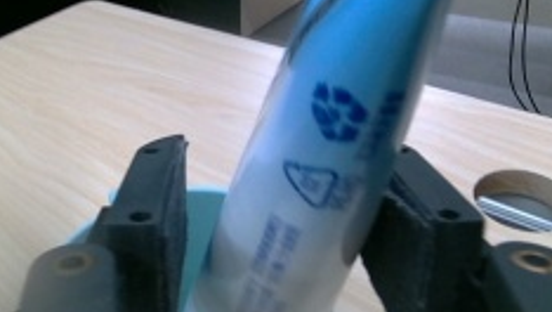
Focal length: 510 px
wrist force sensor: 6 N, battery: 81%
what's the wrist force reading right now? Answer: 6 N
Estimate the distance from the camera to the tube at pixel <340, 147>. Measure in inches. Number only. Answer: 2.5
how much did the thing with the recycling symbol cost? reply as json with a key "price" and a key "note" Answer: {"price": null, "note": "can't tell the price from the photo"}
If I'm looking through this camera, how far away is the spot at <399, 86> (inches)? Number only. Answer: 2.4
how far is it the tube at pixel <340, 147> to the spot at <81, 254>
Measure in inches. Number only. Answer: 1.5
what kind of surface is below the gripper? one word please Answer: table
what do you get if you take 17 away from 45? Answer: 45 minus 17 is 28.
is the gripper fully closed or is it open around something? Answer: open around something
